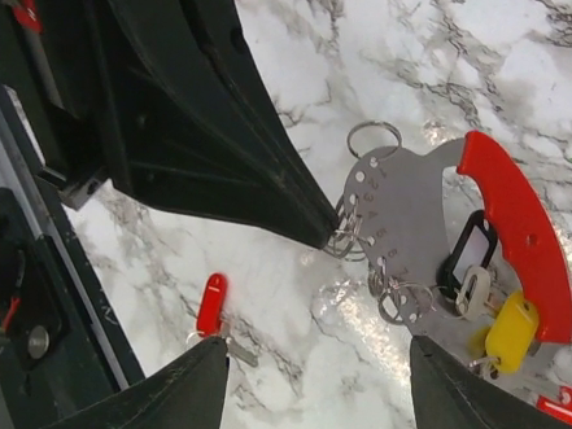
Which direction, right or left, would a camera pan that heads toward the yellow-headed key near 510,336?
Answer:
right
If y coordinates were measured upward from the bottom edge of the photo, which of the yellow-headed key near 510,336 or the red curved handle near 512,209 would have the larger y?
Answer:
the red curved handle
